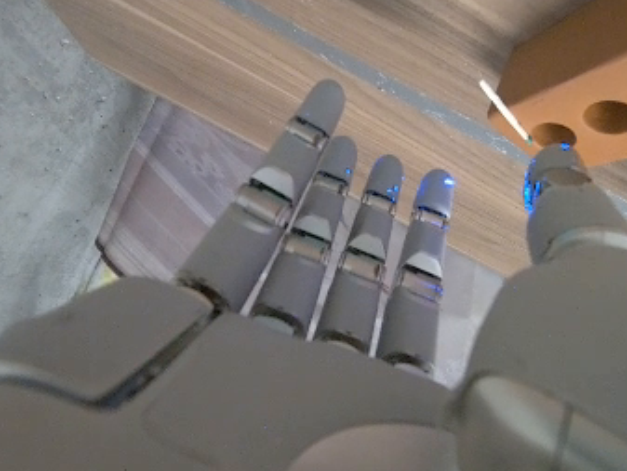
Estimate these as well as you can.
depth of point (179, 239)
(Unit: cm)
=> Maybe 51.7cm.
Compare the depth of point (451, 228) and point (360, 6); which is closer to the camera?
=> I'd say point (360, 6).
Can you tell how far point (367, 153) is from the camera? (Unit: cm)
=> About 39.2cm from the camera.
